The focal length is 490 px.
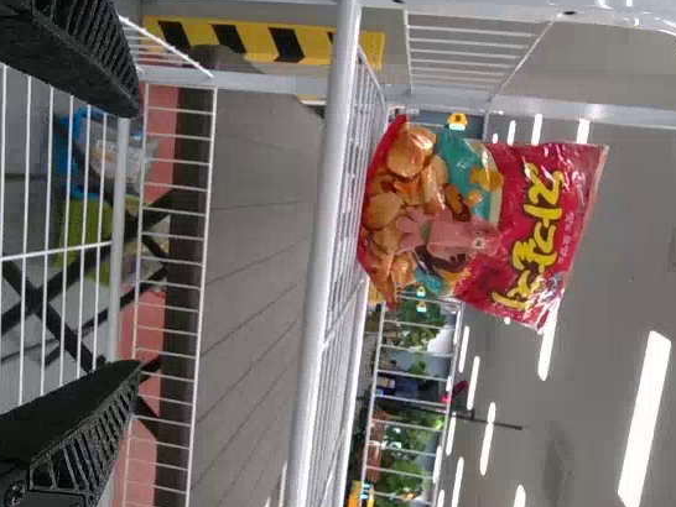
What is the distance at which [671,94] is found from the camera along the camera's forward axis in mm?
1438

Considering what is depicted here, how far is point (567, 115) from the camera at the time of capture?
0.442 m

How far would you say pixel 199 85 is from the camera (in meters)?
0.482

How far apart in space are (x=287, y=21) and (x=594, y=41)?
88.7 cm

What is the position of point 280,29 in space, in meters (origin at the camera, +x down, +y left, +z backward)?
(-0.695, 0.178, -1.473)

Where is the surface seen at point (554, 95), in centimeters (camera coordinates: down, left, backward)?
(-53.4, -72.9, -162.0)

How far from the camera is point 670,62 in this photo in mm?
1294

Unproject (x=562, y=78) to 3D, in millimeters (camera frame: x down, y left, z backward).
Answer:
(-515, -659, -1404)

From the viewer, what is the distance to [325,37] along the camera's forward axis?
4.771ft

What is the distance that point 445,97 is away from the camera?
1.498ft

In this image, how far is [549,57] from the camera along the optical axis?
134.6 centimetres

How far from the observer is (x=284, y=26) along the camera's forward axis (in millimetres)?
1469

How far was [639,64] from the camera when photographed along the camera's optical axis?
130.8 cm
